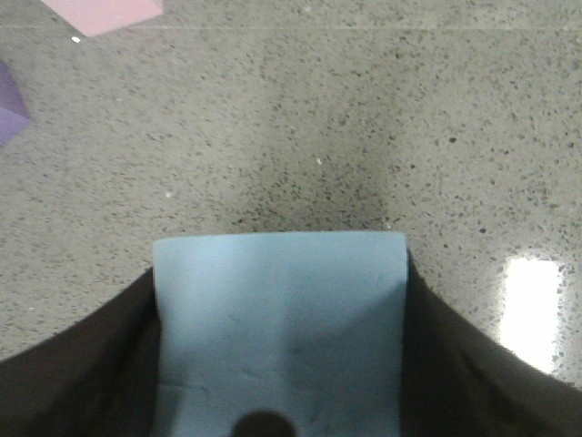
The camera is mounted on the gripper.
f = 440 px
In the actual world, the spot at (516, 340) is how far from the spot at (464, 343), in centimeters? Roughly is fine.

approx 14 cm

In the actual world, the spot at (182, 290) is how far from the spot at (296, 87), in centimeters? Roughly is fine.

approx 18 cm

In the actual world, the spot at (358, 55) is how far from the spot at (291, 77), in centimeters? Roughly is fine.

approx 4 cm

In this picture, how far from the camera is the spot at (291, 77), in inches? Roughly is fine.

The camera is 10 in from the spot at (291, 77).

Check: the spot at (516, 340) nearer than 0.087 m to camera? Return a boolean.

False

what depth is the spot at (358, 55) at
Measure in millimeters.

I'd estimate 250 mm.

